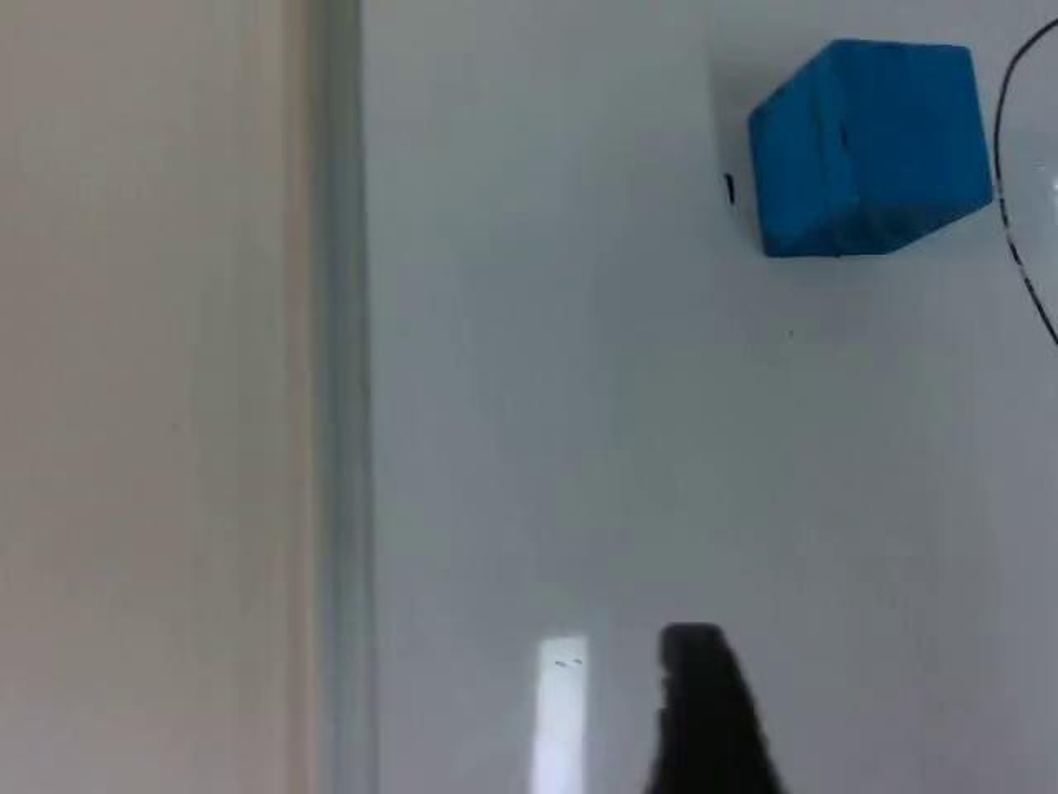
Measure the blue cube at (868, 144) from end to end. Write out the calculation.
Real size ~ 7.1 cm
Endpoints: (754, 158), (982, 132)
Apparent size = sqrt((982 - 754)**2 + (158 - 132)**2) = 229 px
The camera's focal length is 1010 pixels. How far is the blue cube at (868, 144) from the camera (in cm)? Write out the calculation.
Distance = focal length * real size / apparent size = 1010 * 7.1 / 229 = 31.3 cm
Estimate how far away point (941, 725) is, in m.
0.332
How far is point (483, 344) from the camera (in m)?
0.308
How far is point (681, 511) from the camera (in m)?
0.318
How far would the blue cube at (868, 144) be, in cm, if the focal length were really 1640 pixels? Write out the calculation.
Distance = focal length * real size / apparent size = 1640 * 7.1 / 229 = 50.8 cm
